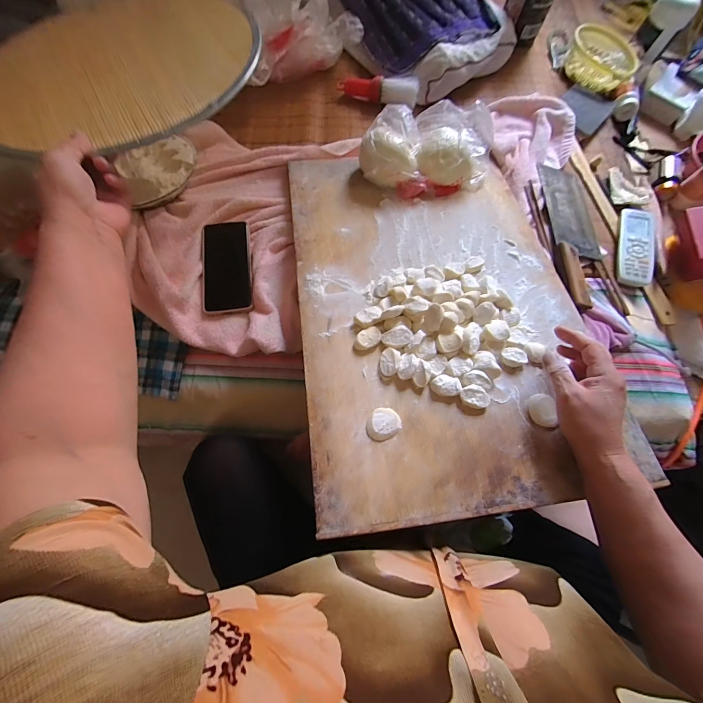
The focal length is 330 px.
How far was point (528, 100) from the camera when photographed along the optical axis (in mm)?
675

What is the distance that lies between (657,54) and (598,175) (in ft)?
1.544

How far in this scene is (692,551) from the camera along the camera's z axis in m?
0.290

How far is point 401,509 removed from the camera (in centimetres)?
33.1

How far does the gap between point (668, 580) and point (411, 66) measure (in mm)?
888

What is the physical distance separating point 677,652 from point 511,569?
0.456 feet

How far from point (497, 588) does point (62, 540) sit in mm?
305

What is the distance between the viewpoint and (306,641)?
0.660 feet

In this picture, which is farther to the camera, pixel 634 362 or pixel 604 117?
pixel 604 117

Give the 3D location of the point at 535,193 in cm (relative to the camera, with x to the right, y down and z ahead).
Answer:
(33.4, -28.7, 59.1)

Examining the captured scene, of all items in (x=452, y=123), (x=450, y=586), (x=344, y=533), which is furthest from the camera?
(x=452, y=123)

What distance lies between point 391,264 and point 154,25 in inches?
17.28

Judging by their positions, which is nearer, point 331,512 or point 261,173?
point 331,512

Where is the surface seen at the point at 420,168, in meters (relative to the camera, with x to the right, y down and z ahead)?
(0.112, -0.299, 0.532)

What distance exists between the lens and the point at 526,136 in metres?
0.659

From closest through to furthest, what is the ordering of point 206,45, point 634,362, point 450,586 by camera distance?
point 450,586 < point 206,45 < point 634,362

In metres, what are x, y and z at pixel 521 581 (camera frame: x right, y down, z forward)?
(0.144, 0.195, 0.276)

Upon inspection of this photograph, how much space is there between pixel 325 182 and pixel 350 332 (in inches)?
11.79

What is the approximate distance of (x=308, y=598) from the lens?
23.2 cm

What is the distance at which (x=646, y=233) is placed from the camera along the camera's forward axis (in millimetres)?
577

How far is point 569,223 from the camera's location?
58.1cm

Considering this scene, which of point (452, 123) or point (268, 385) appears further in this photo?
point (452, 123)

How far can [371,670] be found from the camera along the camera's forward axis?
0.651ft
